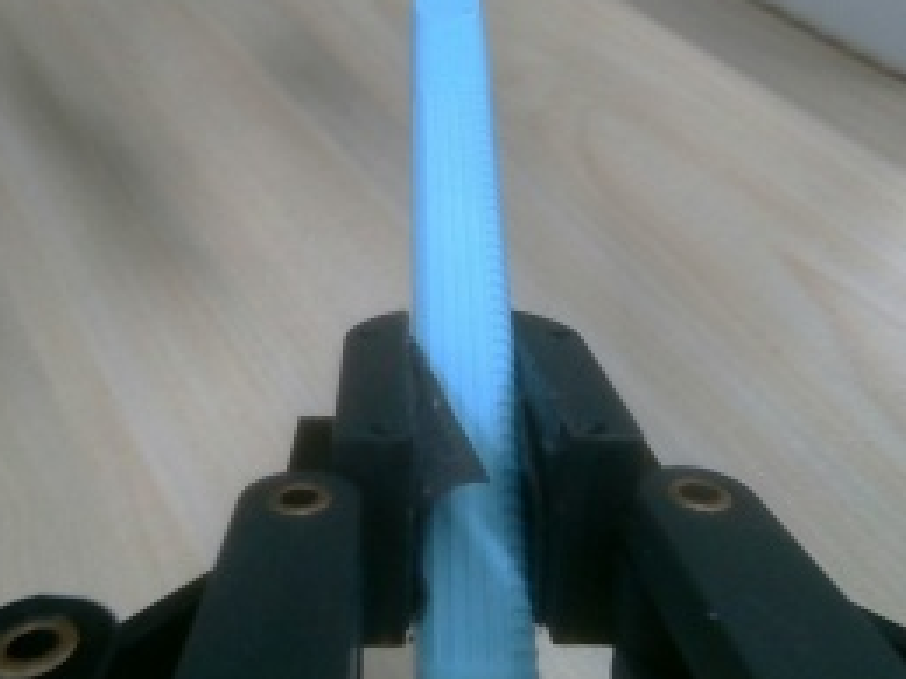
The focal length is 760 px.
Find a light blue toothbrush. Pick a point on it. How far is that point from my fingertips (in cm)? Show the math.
Where the fingertips would meet: at (446, 369), depth ≈ 11.2 cm
Light blue toothbrush: at (473, 642), depth ≈ 7.4 cm
Forward = object depth − fingertip depth = 7.4 − 11.2 = -3.8 cm
Right of the fingertips ≈ 0.0 cm
Down from the fingertips ≈ 2.5 cm
Distance = √(forward² + right² + down²) = √((-3.8)² + 0.0² + 2.5²) = 4.5 cm
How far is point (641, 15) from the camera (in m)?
0.244
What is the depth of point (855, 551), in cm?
14.2
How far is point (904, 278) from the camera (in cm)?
17.8
